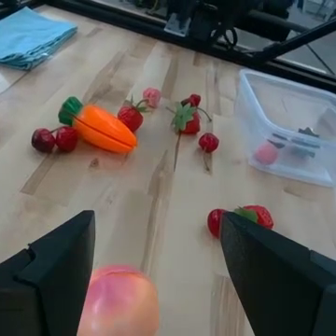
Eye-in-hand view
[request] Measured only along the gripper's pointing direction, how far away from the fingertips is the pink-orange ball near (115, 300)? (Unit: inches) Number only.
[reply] 2.0
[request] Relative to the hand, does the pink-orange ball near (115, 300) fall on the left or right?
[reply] left
